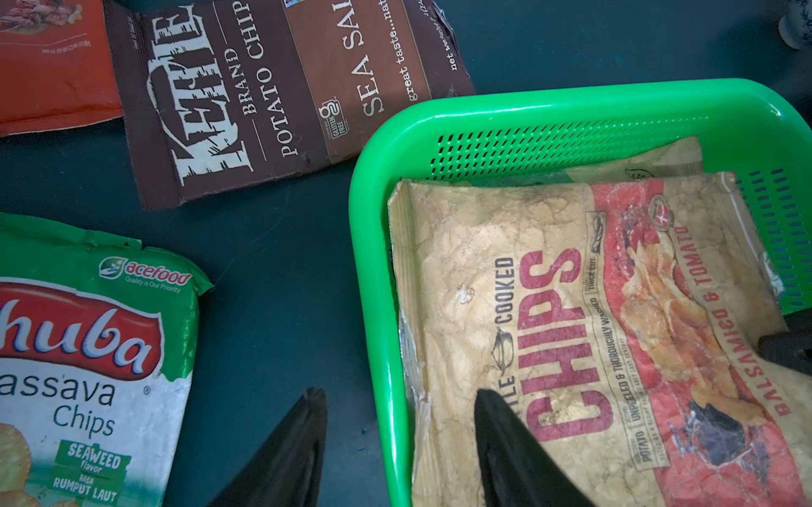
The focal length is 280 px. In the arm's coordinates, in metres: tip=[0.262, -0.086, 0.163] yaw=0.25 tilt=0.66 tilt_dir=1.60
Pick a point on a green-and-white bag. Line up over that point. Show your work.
Green-and-white bag: pixel (88, 352)
Spot straight below the gripper: (383, 366)
Offset right in the picture ≈ -0.197 m
Offset up in the picture ≈ 0.000 m
Picture right, in the arm's axes = (cos(yaw), sin(yaw)) = (cos(0.25), sin(0.25)) = (0.969, 0.247)
Picture up, in the arm's axes = (-sin(yaw), cos(yaw)) = (-0.247, 0.969)
Move = offset right · picture right + offset up · picture up = -0.197 · (0.969, 0.247) + 0.000 · (-0.247, 0.969) = (-0.191, -0.049) m
Goal = tip + move = (0.262, -0.086) + (-0.191, -0.049) = (0.071, -0.135) m
Length of the move = √((-0.191)² + (-0.049)²) = 0.197 m
Already lined up (within 0.02 m)? 0.197 ≥ 0.02, so no
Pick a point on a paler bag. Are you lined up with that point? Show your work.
Paler bag: pixel (637, 160)
Spot straight below the gripper: (383, 366)
Offset right in the picture ≈ 0.239 m
Offset up in the picture ≈ 0.152 m
Picture right, in the arm's axes = (cos(yaw), sin(yaw)) = (cos(0.25), sin(0.25)) = (0.969, 0.247)
Picture up, in the arm's axes = (-sin(yaw), cos(yaw)) = (-0.247, 0.969)
Move = offset right · picture right + offset up · picture up = 0.239 · (0.969, 0.247) + 0.152 · (-0.247, 0.969) = (0.194, 0.206) m
Goal = tip + move = (0.262, -0.086) + (0.194, 0.206) = (0.456, 0.120) m
Length of the move = √(0.194² + 0.206²) = 0.283 m
Lined up (within 0.02 m)? 0.283 ≥ 0.02, so no
